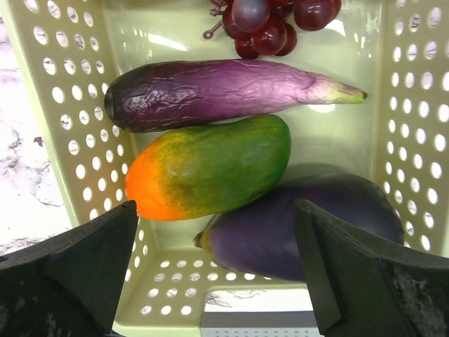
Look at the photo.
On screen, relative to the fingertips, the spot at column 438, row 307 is lower.
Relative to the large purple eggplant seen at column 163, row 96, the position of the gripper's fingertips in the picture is lower.
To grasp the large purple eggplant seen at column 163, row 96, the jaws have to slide left.
